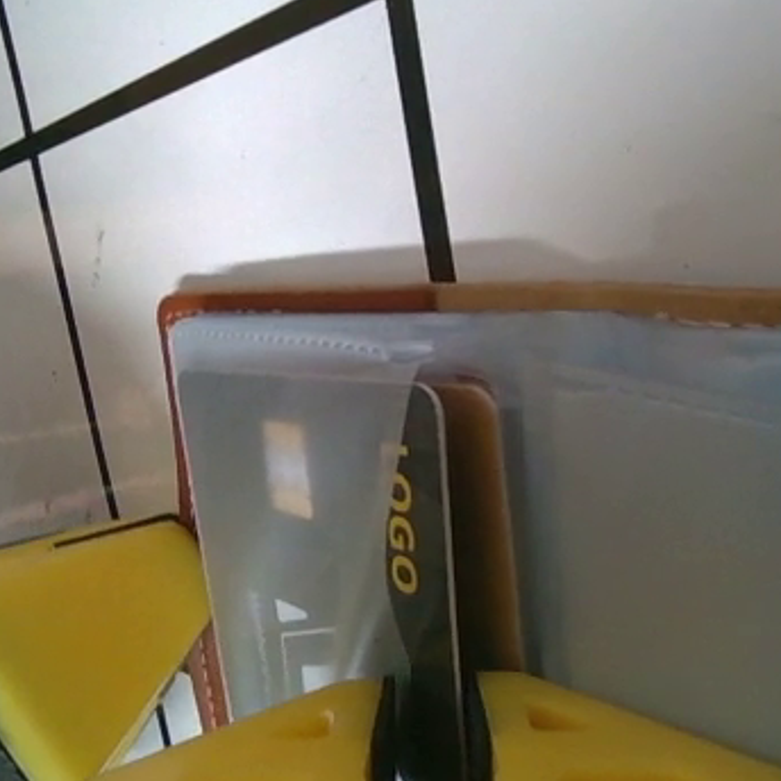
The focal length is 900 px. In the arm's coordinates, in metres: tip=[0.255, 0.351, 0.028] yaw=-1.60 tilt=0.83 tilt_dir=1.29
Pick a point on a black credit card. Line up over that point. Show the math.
Black credit card: pixel (416, 518)
Spot straight below the gripper: (430, 722)
Error right in the image ≈ -0.005 m
Error up in the image ≈ 0.021 m
Image right, in the arm's axes = (cos(yaw), sin(yaw)) = (cos(-1.60), sin(-1.60)) = (-0.029, -1.000)
Image up, in the arm's axes = (-sin(yaw), cos(yaw)) = (1.000, -0.029)
Move = error right * image right + error up * image up = -0.005 * (-0.029, -1.000) + 0.021 * (1.000, -0.029) = (0.021, 0.004) m
Goal = tip + move = (0.255, 0.351) + (0.021, 0.004) = (0.276, 0.355) m
Length of the move = sqrt(0.021^2 + 0.004^2) = 0.021 m
Already lined up (within 0.02 m)? 0.021 >= 0.02, so no
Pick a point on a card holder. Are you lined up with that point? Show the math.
Card holder: pixel (639, 307)
Spot straight below the gripper: (430, 722)
Error right in the image ≈ 0.014 m
Error up in the image ≈ 0.043 m
Image right, in the arm's axes = (cos(yaw), sin(yaw)) = (cos(-1.60), sin(-1.60)) = (-0.029, -1.000)
Image up, in the arm's axes = (-sin(yaw), cos(yaw)) = (1.000, -0.029)
Move = error right * image right + error up * image up = 0.014 * (-0.029, -1.000) + 0.043 * (1.000, -0.029) = (0.043, -0.015) m
Goal = tip + move = (0.255, 0.351) + (0.043, -0.015) = (0.298, 0.336) m
Length of the move = sqrt(0.043^2 + (-0.015)^2) = 0.046 m
Lined up (within 0.02 m)? 0.046 >= 0.02, so no
